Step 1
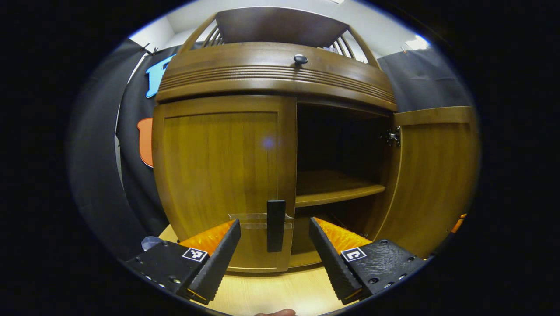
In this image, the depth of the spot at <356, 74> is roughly 20.7 cm.
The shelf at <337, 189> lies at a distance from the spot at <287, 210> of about 13.9 cm.
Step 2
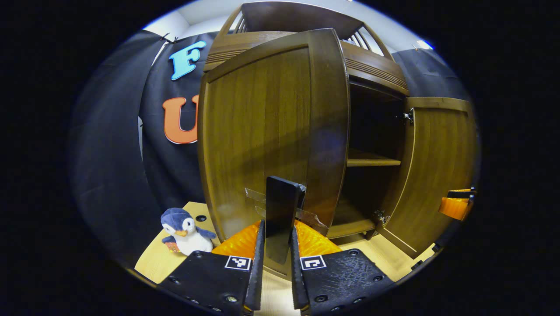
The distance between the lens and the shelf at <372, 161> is 27.8 cm.
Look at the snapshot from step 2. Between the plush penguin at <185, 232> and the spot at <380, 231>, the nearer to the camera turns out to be the plush penguin at <185, 232>.
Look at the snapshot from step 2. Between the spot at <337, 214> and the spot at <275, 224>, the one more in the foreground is the spot at <275, 224>.
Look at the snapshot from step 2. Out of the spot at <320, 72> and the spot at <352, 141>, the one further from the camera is the spot at <352, 141>.
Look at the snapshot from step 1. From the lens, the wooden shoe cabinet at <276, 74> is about 18.5 cm away.
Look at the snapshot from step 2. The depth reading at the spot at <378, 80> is 21.5 cm.
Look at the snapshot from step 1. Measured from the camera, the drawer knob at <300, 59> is 17.7 cm away.
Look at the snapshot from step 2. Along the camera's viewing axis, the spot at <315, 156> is 13.4 cm out.
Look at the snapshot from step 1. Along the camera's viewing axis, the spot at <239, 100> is 18.4 cm out.
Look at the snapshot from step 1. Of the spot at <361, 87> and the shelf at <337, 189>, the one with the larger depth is the shelf at <337, 189>.
